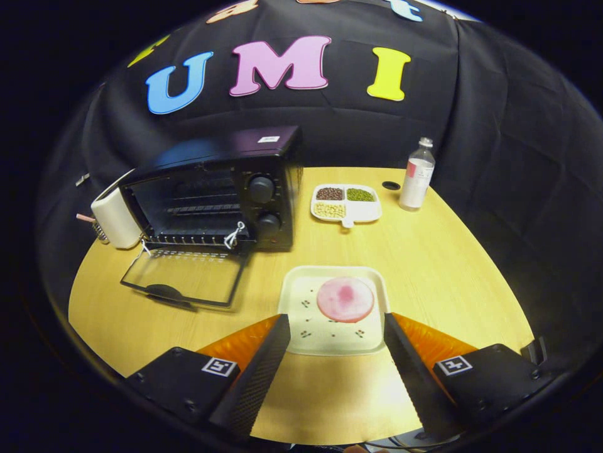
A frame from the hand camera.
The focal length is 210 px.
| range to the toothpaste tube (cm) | Can't see any toothpaste tube |
| true distance point 270,254 to point 348,335 (cm) | 20.2 |
| closer: the white divided dish or point 272,195 | point 272,195 |
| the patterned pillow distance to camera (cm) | Not in the image |
| the cream square plate distance from lens (cm) | 21.4 |
